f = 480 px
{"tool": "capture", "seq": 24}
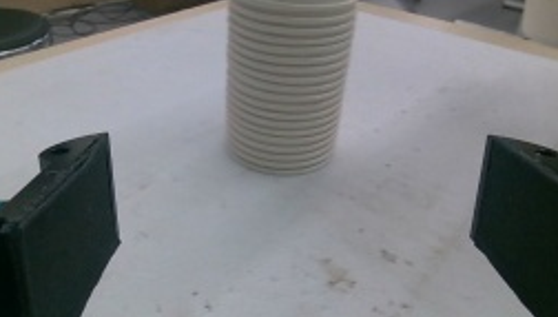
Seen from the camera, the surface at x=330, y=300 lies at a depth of 21 centimetres.
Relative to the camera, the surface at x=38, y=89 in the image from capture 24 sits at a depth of 36 centimetres.
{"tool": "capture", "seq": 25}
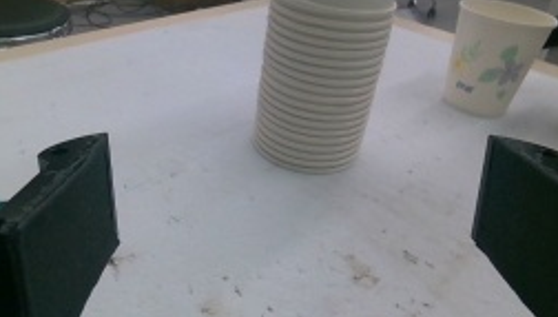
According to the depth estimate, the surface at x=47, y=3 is 116 centimetres from the camera.
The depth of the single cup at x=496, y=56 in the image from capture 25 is 37 centimetres.
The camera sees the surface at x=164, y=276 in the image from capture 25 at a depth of 21 centimetres.
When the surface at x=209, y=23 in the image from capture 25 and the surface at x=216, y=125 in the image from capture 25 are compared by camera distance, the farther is the surface at x=209, y=23 in the image from capture 25.
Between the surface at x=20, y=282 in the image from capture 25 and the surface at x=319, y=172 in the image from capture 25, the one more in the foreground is the surface at x=20, y=282 in the image from capture 25.
